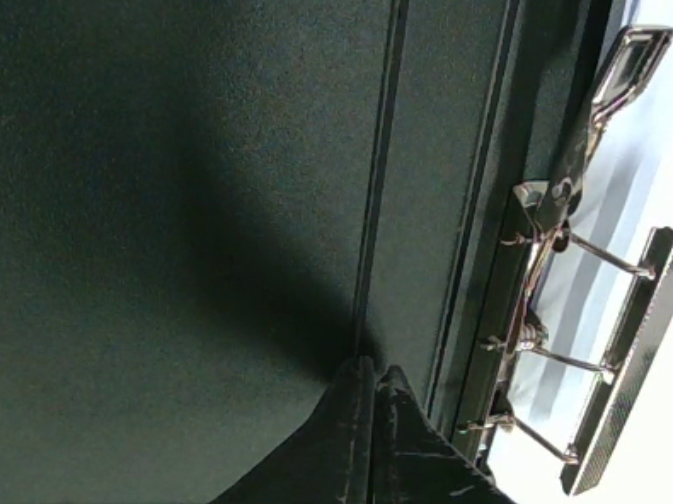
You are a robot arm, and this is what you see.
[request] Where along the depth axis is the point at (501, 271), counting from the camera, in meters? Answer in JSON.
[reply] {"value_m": 0.14}
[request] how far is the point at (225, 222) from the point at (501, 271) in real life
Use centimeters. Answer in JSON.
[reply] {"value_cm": 6}
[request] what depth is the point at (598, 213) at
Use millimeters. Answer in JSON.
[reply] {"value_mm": 143}
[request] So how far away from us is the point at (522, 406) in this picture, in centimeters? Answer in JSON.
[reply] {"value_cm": 17}
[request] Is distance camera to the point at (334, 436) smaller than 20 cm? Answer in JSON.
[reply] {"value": true}
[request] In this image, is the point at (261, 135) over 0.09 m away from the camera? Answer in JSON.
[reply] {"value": true}
